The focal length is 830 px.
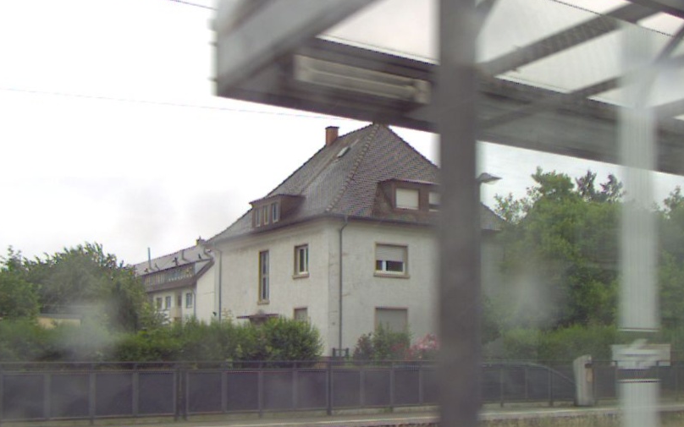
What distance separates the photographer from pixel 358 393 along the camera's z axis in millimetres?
15288

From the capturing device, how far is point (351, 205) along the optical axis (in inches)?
1483

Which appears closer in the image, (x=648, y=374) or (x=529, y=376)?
(x=529, y=376)

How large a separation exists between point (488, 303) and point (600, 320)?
7683 mm

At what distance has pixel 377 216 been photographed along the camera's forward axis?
1509 inches

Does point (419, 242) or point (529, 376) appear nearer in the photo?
point (529, 376)

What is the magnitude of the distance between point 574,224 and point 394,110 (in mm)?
31882

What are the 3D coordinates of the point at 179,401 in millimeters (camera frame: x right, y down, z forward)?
(-2666, 2940, 13243)

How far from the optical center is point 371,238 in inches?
1512

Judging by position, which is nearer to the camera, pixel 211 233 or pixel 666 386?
pixel 666 386

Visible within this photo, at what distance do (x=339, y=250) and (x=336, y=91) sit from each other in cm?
3348

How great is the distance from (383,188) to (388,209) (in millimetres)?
1404

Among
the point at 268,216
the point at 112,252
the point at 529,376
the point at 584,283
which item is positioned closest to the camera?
the point at 529,376

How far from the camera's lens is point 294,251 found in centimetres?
3951

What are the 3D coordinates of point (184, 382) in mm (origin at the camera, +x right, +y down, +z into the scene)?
(-2610, 2669, 13415)

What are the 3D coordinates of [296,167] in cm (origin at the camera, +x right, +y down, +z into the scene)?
(-253, -239, 4660)

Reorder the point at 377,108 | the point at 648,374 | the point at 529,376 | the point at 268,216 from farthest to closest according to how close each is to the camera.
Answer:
the point at 268,216 > the point at 648,374 > the point at 529,376 > the point at 377,108

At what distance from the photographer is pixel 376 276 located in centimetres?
3832

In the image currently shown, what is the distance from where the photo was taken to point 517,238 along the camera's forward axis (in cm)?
3783

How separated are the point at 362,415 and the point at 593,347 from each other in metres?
17.5

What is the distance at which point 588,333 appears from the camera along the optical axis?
28.3m

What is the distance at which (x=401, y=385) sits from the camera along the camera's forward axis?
15944 mm

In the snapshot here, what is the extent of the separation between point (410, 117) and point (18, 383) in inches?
383
